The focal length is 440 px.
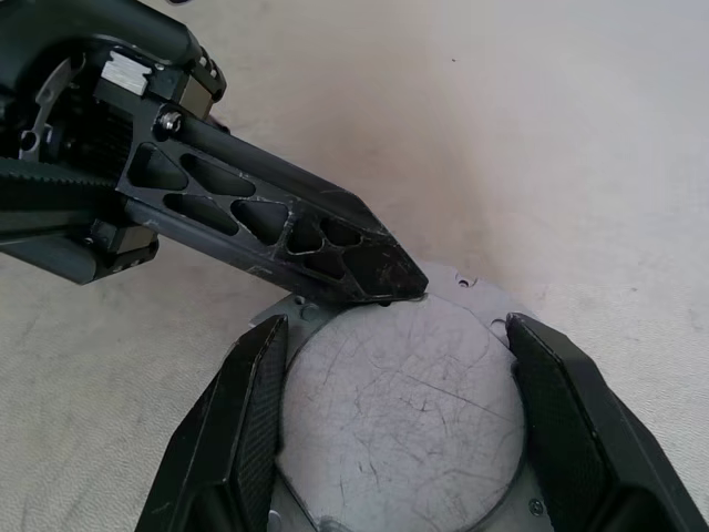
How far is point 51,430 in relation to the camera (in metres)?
0.130

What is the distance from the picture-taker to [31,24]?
0.086 meters

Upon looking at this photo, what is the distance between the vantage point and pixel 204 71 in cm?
10.4

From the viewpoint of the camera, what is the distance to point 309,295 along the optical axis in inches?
4.16

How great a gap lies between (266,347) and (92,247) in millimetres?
47

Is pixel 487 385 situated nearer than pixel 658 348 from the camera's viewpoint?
Yes

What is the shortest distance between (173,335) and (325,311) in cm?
6.8

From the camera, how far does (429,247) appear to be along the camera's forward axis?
162mm

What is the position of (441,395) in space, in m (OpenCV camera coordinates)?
(0.019, 0.026, 0.089)

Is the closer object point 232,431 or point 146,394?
point 232,431

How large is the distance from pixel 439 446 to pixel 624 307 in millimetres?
96

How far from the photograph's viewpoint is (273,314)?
10.7 cm

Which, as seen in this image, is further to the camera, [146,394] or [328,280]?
[146,394]

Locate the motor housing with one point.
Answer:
[398, 415]

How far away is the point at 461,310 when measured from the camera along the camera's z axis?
0.338ft

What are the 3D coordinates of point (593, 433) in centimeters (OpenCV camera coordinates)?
(3.7, 2.5, 6.6)

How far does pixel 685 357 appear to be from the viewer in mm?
129

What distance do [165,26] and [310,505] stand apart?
0.335 ft
